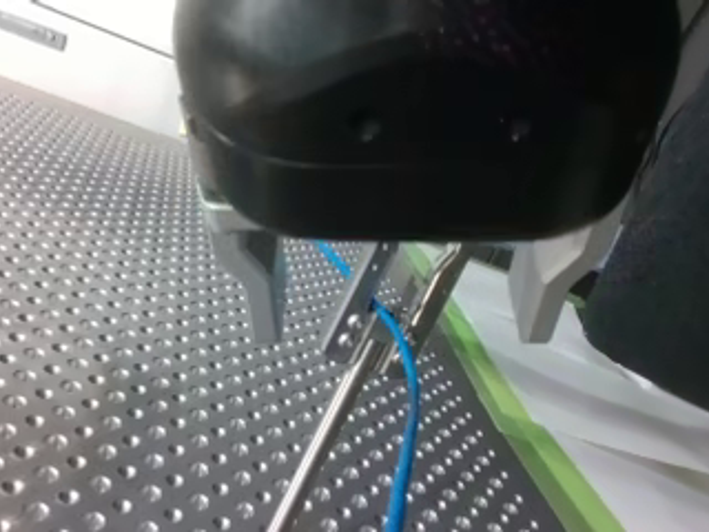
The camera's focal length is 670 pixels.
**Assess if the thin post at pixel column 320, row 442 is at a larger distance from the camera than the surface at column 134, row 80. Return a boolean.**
false

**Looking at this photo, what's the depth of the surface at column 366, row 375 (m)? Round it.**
0.22 m.

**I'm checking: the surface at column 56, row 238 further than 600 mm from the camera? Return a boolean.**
false

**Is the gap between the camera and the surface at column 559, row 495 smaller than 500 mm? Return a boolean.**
true

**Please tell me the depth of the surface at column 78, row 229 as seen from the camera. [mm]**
Maybe 469 mm.

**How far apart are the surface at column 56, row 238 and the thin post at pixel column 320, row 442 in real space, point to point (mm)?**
Around 293 mm, point to point.

